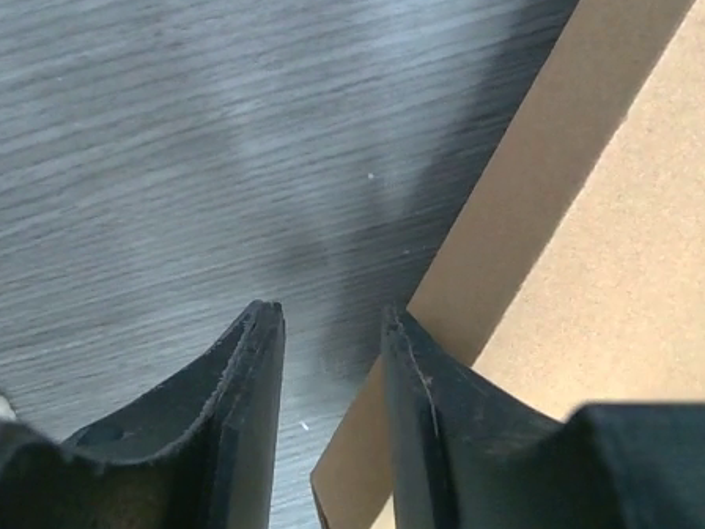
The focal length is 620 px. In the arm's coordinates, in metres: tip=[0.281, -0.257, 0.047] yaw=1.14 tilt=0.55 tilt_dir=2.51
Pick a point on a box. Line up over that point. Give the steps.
Box: pixel (645, 247)
Spot straight below the gripper: (317, 269)
Gap right in the image: about 0.067 m
Gap up in the image: about 0.023 m
Image right, in the arm's axes = (cos(yaw), sin(yaw)) = (cos(1.14), sin(1.14)) = (0.418, 0.909)
Image up, in the arm's axes = (-sin(yaw), cos(yaw)) = (-0.909, 0.418)
Move = gap right * image right + gap up * image up = 0.067 * (0.418, 0.909) + 0.023 * (-0.909, 0.418) = (0.007, 0.071) m
Target = tip + move = (0.281, -0.257) + (0.007, 0.071) = (0.288, -0.186) m
Distance to move = sqrt(0.007^2 + 0.071^2) = 0.071 m
Lined up to begin with (within 0.02 m)? 0.071 >= 0.02, so no
